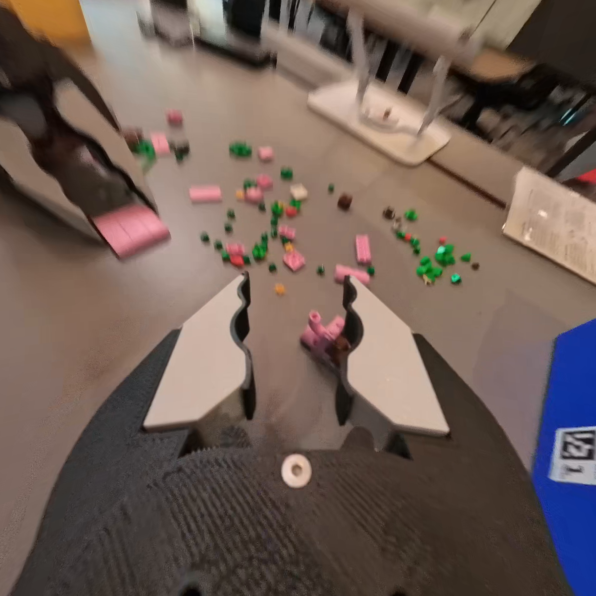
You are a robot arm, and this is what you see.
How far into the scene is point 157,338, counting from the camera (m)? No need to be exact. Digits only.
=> 0.19
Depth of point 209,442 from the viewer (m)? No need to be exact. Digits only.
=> 0.07
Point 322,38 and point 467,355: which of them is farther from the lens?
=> point 322,38
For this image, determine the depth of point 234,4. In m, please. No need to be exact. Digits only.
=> 0.49
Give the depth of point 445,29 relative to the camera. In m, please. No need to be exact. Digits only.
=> 0.26
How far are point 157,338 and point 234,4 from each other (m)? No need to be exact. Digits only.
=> 0.68
